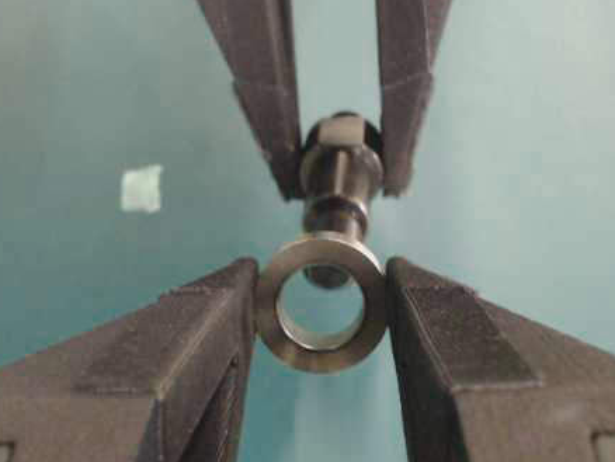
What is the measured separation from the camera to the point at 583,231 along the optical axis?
0.916 ft

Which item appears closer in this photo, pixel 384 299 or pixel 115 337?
pixel 115 337

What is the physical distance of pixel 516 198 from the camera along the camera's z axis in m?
0.28

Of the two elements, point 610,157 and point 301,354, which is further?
point 610,157

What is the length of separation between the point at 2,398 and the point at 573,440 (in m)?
0.05

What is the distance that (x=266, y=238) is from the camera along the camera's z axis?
268 mm

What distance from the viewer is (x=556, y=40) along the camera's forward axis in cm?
32.3

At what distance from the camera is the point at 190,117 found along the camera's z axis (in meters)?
0.29

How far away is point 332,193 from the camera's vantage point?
0.574ft

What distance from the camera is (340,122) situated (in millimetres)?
196

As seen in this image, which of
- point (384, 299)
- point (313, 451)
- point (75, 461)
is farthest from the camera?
point (313, 451)

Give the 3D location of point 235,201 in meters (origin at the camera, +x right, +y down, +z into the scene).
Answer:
(-0.022, -0.009, 0.274)

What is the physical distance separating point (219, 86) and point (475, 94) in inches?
3.43

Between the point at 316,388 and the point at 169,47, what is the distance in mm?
132

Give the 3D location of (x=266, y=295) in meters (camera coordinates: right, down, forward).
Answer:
(-0.008, 0.012, 0.163)

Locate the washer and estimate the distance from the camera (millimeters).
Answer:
(320, 301), 258 millimeters

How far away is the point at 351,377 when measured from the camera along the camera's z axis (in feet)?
0.81

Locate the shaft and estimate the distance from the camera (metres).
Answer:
(337,179), 0.181 metres

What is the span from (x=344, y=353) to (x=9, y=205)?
5.66 inches
